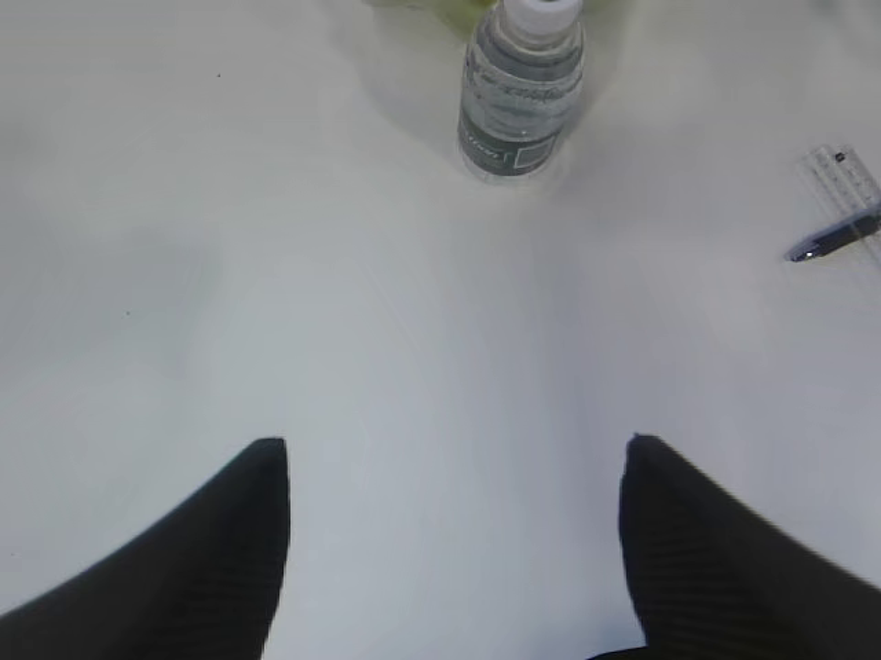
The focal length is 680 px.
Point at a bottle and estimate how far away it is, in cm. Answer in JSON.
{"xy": [525, 58], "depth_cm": 29.6}
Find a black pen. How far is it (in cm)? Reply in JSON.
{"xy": [858, 227], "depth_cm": 42.6}
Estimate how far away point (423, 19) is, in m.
0.451
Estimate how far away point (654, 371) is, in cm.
41.8
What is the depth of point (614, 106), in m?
0.443
